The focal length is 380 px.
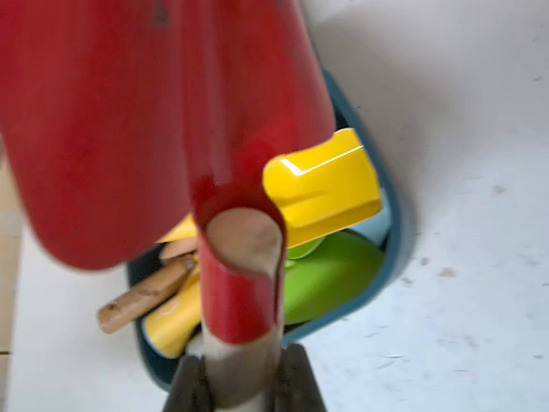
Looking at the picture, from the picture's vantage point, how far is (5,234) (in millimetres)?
692

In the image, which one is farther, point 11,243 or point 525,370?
point 11,243

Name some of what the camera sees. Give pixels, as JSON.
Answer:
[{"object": "shovel", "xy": [117, 31]}]

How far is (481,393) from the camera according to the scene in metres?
0.240

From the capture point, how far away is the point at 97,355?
48.3 centimetres

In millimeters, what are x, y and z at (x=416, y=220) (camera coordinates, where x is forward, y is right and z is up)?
(267, 93, -7)

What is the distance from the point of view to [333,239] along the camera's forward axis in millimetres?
274

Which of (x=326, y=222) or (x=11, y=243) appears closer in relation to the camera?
(x=326, y=222)

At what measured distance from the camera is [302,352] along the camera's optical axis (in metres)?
0.080

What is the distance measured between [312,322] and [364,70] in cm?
17.8

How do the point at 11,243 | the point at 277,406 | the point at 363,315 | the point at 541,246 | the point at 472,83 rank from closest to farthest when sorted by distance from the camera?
the point at 277,406, the point at 541,246, the point at 472,83, the point at 363,315, the point at 11,243

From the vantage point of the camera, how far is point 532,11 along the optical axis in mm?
236

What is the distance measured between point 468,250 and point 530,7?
14.2 centimetres

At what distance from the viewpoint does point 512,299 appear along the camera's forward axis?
23.5cm

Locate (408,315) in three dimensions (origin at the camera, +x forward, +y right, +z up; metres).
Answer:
(0.267, 0.085, -0.064)

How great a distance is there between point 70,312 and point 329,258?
43.7 cm

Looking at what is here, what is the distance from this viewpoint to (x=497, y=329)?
9.37 inches

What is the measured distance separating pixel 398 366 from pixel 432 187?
0.110 metres
